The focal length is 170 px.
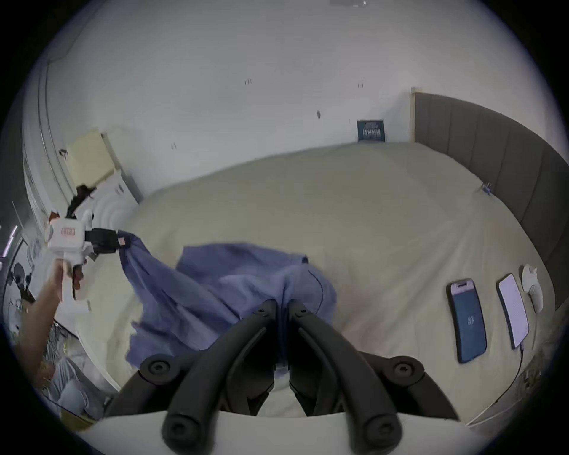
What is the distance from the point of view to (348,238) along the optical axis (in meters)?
0.341

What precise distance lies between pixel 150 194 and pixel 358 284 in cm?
161.8

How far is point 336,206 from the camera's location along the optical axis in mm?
430

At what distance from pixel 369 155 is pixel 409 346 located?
2.368 ft

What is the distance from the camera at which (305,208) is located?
45.5cm

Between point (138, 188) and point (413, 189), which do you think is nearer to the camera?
point (413, 189)

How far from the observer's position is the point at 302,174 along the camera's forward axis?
0.627 m

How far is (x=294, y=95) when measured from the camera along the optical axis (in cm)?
73.2

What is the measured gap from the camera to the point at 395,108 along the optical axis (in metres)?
0.693

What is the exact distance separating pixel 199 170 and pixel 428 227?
4.165ft

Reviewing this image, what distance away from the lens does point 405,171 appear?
473 mm

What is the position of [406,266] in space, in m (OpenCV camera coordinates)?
(0.228, 0.072, 0.256)

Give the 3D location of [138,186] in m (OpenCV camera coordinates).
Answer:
(-1.359, -0.383, 1.145)

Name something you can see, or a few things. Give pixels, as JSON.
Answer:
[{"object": "grey headboard", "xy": [508, 160]}]

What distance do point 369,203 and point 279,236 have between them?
0.249 metres

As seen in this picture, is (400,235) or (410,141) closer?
(400,235)

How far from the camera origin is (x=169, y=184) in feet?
3.711
